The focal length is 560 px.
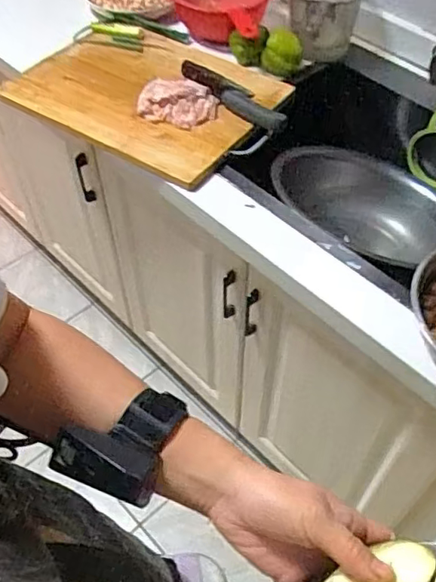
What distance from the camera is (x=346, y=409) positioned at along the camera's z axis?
2.820 ft

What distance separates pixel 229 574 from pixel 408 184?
2.875 feet

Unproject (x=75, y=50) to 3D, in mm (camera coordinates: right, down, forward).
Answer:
(-245, -412, 1022)

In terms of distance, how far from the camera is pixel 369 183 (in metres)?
1.024

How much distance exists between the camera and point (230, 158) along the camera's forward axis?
33.60 inches

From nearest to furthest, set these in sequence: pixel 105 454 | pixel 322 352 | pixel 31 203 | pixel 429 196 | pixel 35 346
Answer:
1. pixel 105 454
2. pixel 35 346
3. pixel 322 352
4. pixel 429 196
5. pixel 31 203

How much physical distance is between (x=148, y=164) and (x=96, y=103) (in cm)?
16.8

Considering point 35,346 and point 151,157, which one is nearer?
point 35,346

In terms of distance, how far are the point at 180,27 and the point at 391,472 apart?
0.855 meters

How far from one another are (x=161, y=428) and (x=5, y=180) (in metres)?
1.369

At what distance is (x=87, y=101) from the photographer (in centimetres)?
92.9

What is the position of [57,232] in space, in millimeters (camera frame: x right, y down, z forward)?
(-440, -156, 1582)

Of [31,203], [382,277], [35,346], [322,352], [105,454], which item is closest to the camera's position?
[105,454]

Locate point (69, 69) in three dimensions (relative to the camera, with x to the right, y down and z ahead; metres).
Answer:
(-0.246, -0.363, 0.978)

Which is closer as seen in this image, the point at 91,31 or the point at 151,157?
the point at 151,157

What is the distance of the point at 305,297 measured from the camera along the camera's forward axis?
2.406ft

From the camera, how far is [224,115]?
91.1cm

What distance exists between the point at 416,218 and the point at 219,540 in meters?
0.802

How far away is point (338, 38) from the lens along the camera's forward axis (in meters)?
1.017

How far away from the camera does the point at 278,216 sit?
2.600 feet

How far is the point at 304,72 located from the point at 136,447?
0.860 m

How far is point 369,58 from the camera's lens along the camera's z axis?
1063 millimetres

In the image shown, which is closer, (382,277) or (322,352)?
(382,277)
